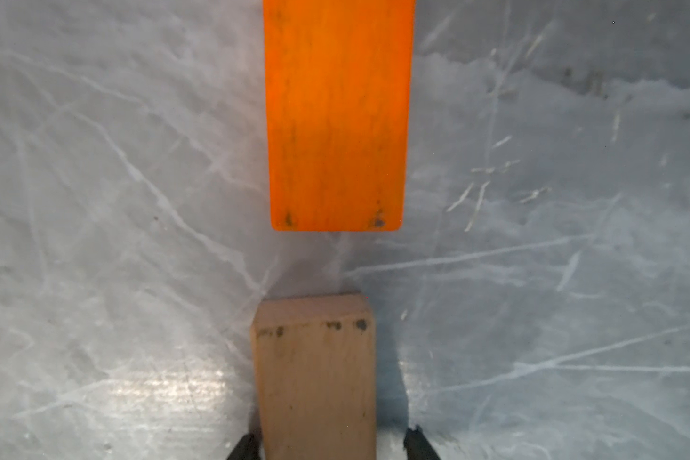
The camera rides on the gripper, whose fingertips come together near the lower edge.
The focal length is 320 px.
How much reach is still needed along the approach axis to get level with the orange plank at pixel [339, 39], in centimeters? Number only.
1.0
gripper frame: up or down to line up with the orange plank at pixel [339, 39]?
up
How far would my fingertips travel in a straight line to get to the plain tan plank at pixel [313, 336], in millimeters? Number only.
43
